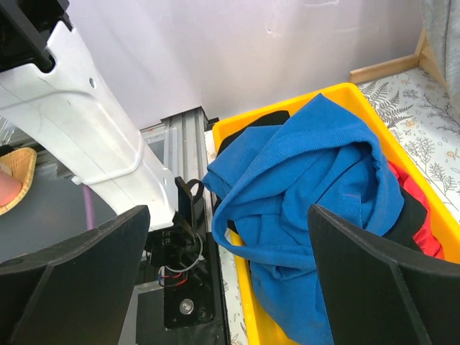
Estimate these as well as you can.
What's the approach-axis offset to the red garment from the fingertips? Round it.
3 inches
